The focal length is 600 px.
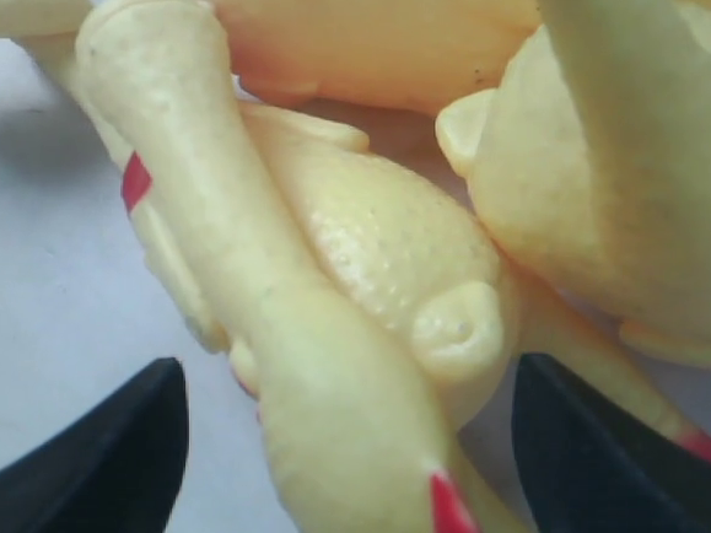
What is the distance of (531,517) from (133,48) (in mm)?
180

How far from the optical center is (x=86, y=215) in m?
0.234

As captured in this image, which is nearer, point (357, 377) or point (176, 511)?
point (357, 377)

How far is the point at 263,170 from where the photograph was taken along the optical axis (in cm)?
14.2

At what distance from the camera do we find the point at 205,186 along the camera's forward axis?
0.442 ft

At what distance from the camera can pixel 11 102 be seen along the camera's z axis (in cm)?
24.8

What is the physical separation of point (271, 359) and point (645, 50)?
0.261 ft

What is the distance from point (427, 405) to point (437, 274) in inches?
1.80

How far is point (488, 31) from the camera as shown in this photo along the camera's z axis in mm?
171

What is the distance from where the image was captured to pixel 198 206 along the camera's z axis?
13.4 cm

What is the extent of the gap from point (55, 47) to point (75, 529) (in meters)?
0.177

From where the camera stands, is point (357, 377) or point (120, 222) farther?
point (120, 222)

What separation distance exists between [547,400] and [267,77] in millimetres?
140

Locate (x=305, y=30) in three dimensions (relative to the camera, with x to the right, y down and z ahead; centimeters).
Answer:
(-1.5, -7.0, 17.8)

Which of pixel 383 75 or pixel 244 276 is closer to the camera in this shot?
pixel 244 276

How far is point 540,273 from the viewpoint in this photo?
0.157 m

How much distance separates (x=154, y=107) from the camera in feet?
0.462

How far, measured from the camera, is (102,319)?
0.224m

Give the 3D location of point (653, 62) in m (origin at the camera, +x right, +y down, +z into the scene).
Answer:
(0.044, -0.030, 0.089)

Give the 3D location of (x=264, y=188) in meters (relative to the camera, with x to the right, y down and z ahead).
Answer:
(-0.021, -0.018, 0.138)

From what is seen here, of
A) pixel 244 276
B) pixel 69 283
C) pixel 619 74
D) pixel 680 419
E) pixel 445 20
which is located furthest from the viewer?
pixel 69 283

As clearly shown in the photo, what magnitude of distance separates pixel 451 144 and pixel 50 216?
162 millimetres

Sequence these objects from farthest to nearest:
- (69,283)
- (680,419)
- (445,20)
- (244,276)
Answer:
(69,283) > (680,419) > (445,20) > (244,276)
